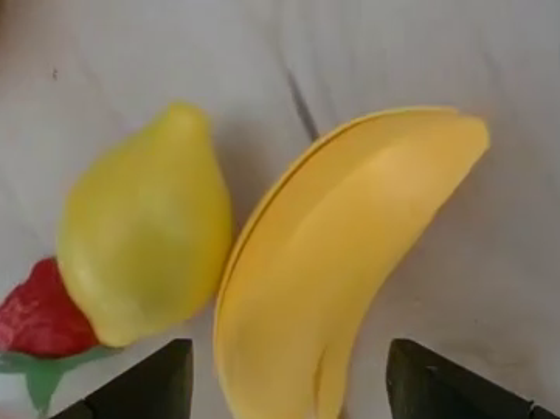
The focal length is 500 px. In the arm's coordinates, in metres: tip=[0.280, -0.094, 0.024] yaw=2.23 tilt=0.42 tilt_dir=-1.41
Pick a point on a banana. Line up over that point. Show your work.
Banana: at (340, 219)
Where the gripper would land: (294, 365)
Error right in the picture ≈ 0.010 m
Error up in the picture ≈ 0.032 m
Picture right, in the arm's axes = (cos(yaw), sin(yaw)) = (cos(2.23), sin(2.23)) = (-0.612, 0.790)
Picture up, in the arm's axes = (-sin(yaw), cos(yaw)) = (-0.790, -0.612)
Move = error right * picture right + error up * picture up = 0.010 * (-0.612, 0.790) + 0.032 * (-0.790, -0.612) = (-0.031, -0.012) m
Target = tip + move = (0.280, -0.094) + (-0.031, -0.012) = (0.249, -0.106) m
Length of the move = sqrt((-0.031)^2 + (-0.012)^2) = 0.033 m
Already lined up (within 0.02 m)? 0.033 >= 0.02, so no
